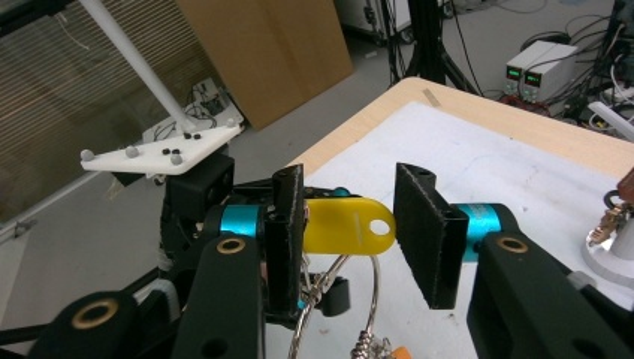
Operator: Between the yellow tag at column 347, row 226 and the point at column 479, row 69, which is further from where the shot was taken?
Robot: the point at column 479, row 69
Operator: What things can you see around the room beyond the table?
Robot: I can see a large brown board, a white box with green displays, a black stand, a white pole and several cables.
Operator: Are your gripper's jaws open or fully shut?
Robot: The jaws are open, with a gap between them.
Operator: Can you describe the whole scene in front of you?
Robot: Two black gripper fingers with blue bands reach over a light wooden table covered with a white sheet, and a yellow tag with a hole in it is between them. Behind the tag there are metal wire loops and what looks like another black mechanical arm. The background has a grey floor, a brown board, cables and a white box with green displays.
